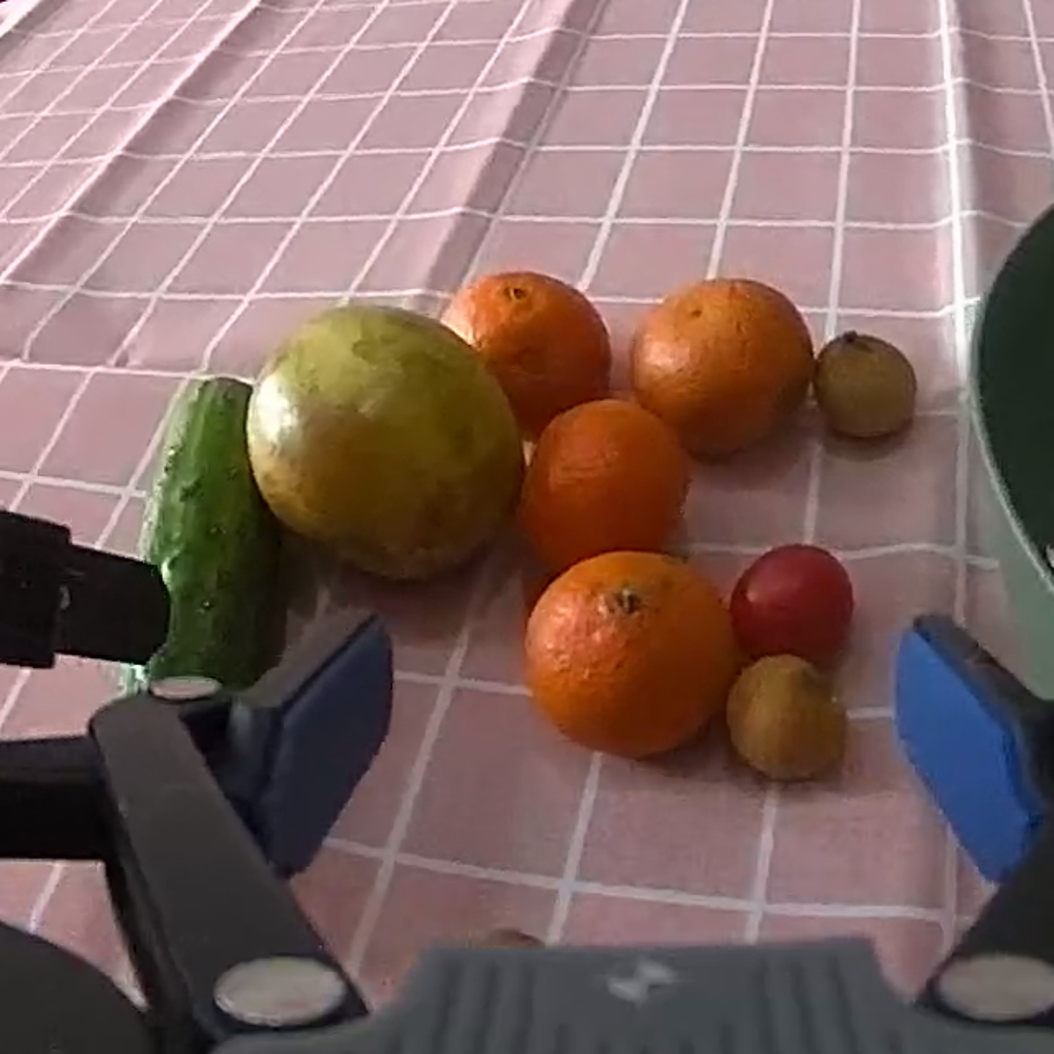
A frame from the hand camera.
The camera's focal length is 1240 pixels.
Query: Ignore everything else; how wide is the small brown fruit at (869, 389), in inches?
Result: 1.1 in
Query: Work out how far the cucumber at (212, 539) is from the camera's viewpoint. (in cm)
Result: 30.0 cm
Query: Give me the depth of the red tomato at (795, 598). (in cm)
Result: 27.8 cm
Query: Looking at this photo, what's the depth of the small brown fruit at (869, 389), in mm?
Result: 330 mm
